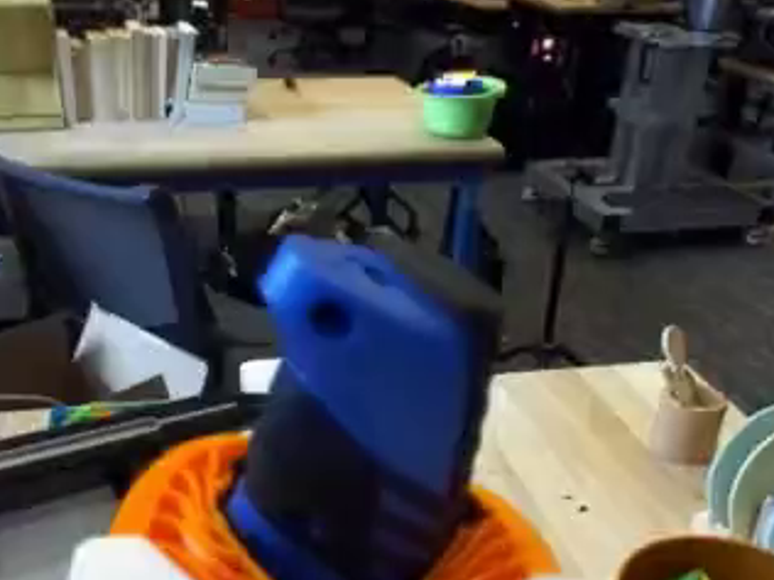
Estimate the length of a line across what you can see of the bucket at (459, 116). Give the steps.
True size ~ 16.8 cm
Edges: (422, 114), (492, 105)
Apparent size = sqrt((492 - 422)**2 + (114 - 105)**2) = 71 px
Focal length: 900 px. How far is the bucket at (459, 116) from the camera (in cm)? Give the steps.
Depth = focal length * true size / apparent size = 900 * 16.8 / 71 = 213.0 cm
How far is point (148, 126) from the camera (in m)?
2.172
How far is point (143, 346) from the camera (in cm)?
103.7
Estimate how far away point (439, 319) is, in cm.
15.8
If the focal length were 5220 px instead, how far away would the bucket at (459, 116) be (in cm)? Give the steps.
Depth = focal length * true size / apparent size = 5220 * 16.8 / 71 = 1235.2 cm
